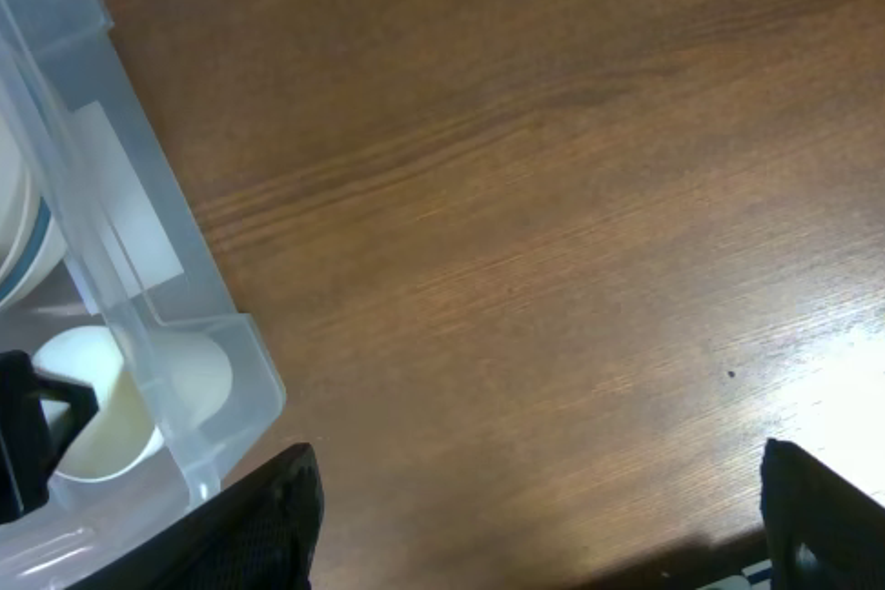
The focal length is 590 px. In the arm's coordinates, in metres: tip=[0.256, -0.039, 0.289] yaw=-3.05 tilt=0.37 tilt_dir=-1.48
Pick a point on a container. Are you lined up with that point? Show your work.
Container: at (130, 237)
Where the gripper would land: (530, 288)
Error right in the image ≈ -0.263 m
Error up in the image ≈ 0.033 m
Image right, in the arm's axes = (cos(yaw), sin(yaw)) = (cos(-3.05), sin(-3.05)) = (-0.996, -0.091)
Image up, in the arm's axes = (-sin(yaw), cos(yaw)) = (0.091, -0.996)
Move = error right · image right + error up · image up = -0.263 · (-0.996, -0.091) + 0.033 · (0.091, -0.996) = (0.265, -0.009) m
Goal = tip + move = (0.256, -0.039) + (0.265, -0.009) = (0.521, -0.048) m
Distance to move = √(0.265² + (-0.009)²) = 0.265 m
Lined up (within 0.02 m)? 0.265 ≥ 0.02, so no
